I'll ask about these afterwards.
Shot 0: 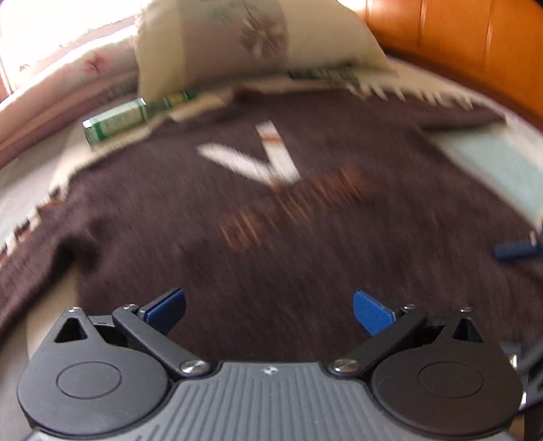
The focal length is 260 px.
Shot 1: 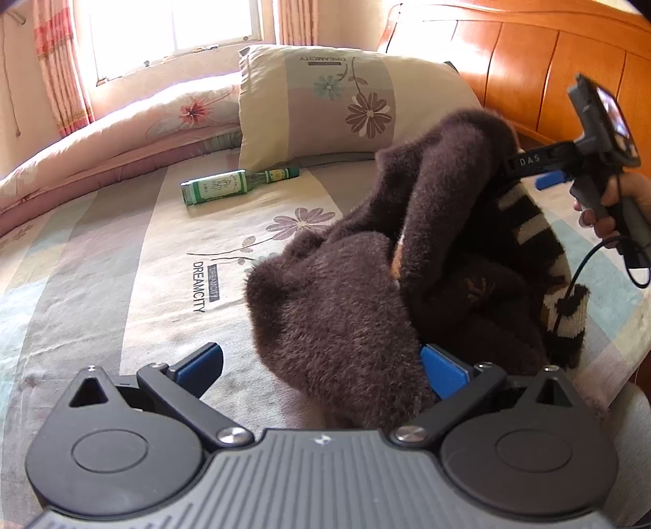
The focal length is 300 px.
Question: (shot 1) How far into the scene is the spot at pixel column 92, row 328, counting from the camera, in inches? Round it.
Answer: 12 in

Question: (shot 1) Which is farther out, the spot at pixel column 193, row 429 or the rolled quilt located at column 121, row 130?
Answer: The rolled quilt located at column 121, row 130

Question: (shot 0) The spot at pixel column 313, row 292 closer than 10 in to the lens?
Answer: Yes

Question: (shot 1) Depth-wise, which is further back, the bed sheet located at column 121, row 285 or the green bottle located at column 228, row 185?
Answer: The green bottle

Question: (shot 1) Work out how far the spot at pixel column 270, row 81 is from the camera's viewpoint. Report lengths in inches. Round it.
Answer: 22 in

